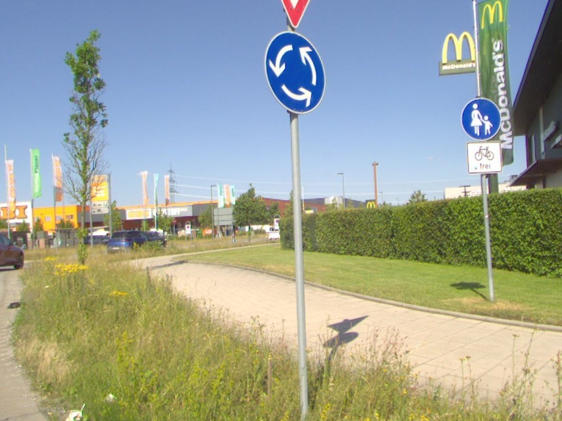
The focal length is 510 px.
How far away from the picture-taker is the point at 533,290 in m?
8.78

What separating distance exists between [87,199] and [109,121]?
2.12 meters

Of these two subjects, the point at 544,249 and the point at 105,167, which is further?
the point at 105,167

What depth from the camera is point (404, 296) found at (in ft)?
27.5

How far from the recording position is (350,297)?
868 centimetres

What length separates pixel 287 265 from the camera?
1447 cm

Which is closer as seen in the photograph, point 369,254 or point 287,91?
point 287,91

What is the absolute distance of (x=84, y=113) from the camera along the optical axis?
1346 cm

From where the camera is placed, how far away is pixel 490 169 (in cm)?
734

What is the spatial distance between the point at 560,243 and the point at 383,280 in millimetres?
3448

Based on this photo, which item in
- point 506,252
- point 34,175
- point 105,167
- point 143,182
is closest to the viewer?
point 506,252

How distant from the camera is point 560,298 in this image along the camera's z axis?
784 cm

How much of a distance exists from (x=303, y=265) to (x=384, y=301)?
21.1 ft

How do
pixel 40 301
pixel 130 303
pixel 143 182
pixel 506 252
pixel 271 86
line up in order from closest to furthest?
pixel 271 86
pixel 130 303
pixel 40 301
pixel 506 252
pixel 143 182

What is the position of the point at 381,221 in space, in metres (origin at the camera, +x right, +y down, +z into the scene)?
(3.16, 0.33, 16.03)

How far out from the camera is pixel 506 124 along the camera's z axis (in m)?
7.27

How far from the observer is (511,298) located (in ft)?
25.9

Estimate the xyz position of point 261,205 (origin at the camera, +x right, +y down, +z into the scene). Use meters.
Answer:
(-1.70, -0.45, 44.88)

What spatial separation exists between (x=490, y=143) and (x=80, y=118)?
1061 centimetres

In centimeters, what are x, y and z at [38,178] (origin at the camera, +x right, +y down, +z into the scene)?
(-2298, -286, 4870)

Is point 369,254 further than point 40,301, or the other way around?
point 369,254

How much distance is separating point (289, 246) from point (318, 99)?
20625 millimetres

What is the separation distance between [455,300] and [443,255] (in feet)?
18.8
